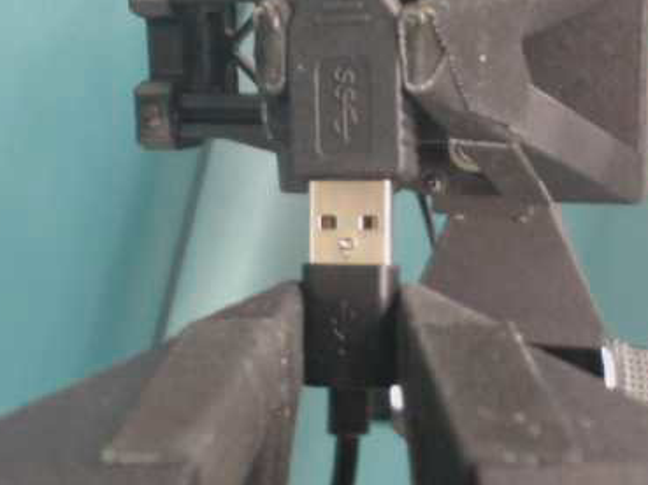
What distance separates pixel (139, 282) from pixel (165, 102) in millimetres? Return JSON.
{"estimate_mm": 266}
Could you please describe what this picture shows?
Dark gripper fingers hold a black USB plug with a cable, its metal end lined up with or partly inserted into another black USB connector held by dark mechanical parts, against a teal background.
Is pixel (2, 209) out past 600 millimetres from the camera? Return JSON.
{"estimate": false}
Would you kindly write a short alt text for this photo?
A gripper holds a black USB plug at a matching connector.
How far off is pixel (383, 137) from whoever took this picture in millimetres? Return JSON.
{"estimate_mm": 113}
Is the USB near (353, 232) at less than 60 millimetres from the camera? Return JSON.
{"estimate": false}
